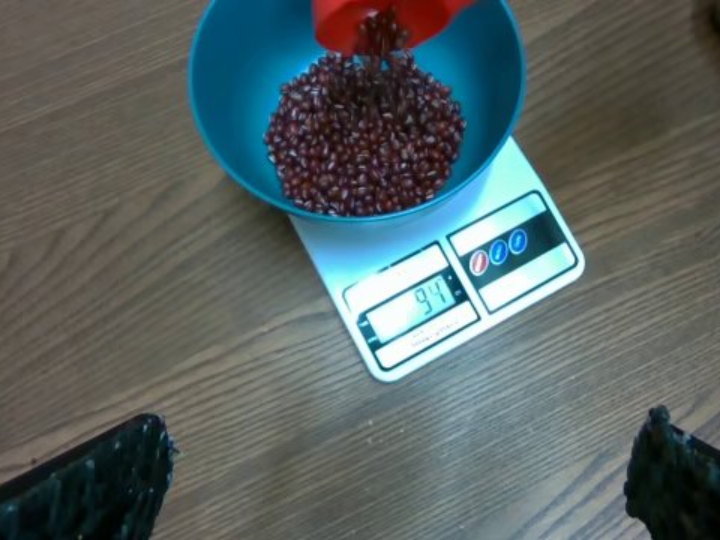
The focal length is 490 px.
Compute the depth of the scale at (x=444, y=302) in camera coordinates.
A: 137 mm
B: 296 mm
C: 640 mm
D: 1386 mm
B

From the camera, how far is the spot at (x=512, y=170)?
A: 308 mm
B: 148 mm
A

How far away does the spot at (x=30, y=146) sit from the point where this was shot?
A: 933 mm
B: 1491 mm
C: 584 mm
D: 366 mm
D

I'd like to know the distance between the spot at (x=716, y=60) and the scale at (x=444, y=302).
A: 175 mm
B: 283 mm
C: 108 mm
B

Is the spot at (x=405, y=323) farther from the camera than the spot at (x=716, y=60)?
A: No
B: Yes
A

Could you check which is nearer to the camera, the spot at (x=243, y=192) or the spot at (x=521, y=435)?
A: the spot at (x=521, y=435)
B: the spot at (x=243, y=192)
A

